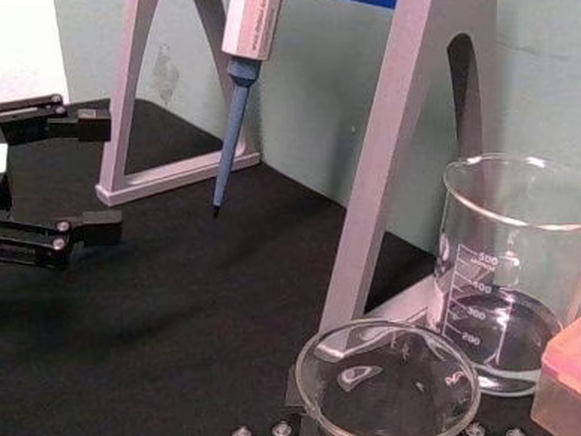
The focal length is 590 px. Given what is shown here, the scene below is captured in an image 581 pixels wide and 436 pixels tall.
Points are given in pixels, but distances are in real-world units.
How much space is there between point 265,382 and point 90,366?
0.336ft

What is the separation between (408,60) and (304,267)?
207 millimetres

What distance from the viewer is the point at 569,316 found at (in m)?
0.32

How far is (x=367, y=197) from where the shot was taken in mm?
311

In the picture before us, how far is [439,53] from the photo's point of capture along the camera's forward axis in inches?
11.48

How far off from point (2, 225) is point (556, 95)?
0.32 meters

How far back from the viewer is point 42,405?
330mm

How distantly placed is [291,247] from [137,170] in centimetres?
21.5

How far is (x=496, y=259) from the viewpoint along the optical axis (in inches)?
11.67

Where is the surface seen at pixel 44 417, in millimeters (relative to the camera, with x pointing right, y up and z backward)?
(-128, -104, -323)

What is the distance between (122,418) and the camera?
0.32 meters

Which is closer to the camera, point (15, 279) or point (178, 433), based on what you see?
point (178, 433)

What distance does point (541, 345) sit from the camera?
0.32 metres

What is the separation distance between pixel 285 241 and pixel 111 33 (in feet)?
1.69

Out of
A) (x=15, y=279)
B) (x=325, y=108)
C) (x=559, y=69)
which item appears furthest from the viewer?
(x=325, y=108)

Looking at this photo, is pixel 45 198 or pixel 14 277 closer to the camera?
pixel 14 277

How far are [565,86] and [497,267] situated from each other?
0.13 metres

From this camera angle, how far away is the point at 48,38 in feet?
3.25

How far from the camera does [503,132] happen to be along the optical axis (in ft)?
1.27

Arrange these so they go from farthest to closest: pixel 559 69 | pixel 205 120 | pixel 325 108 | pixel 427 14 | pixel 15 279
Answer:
pixel 205 120, pixel 325 108, pixel 15 279, pixel 559 69, pixel 427 14

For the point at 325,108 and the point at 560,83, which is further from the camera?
the point at 325,108

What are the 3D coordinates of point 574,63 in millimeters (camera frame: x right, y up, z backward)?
(170, 93, -336)

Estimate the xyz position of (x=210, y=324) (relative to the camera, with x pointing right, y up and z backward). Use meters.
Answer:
(-0.051, -0.068, -0.390)
